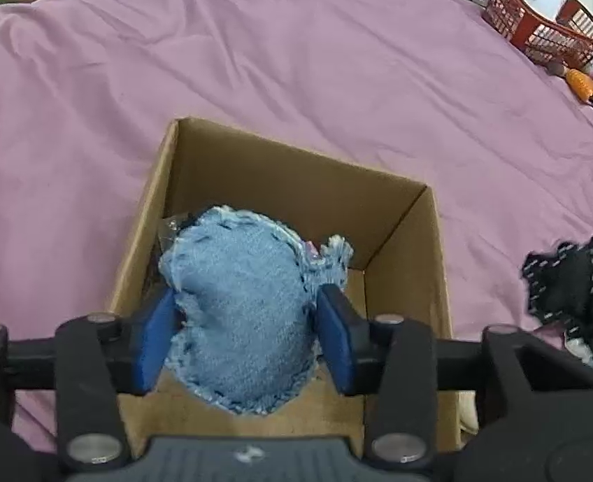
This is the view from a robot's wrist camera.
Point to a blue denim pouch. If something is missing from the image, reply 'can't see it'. x=244, y=301
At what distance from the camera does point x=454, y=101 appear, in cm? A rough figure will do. ~49 centimeters.
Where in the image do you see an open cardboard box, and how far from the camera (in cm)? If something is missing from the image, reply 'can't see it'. x=401, y=196, 29 centimeters
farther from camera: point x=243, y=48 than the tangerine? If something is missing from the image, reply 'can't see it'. can't see it
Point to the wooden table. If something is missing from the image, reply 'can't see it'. can't see it
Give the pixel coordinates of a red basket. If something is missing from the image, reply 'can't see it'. x=545, y=24
